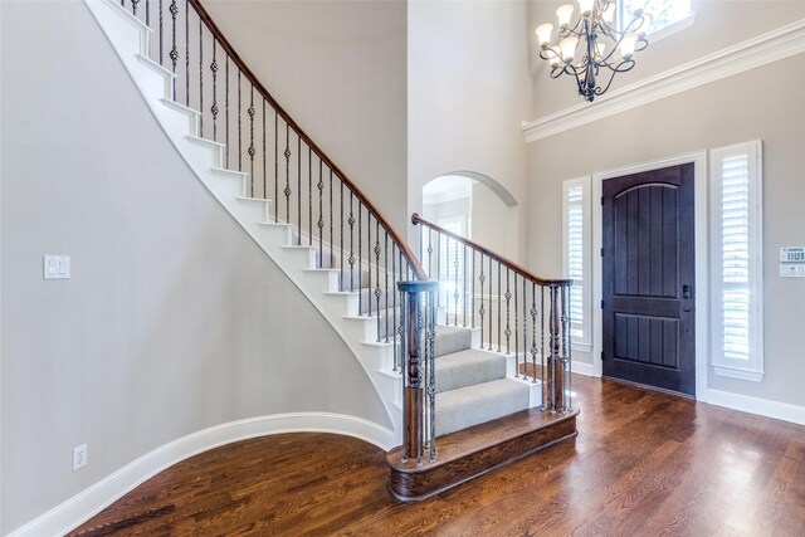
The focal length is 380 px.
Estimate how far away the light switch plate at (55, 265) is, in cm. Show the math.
Edge pixels: (42, 267), (70, 267)
Actual span ≈ 13.4 cm
Apparent span = 70 − 42 = 28 px
Depth = focal length × actual span / apparent span = 380 × 13.4 / 28 = 181.9 cm
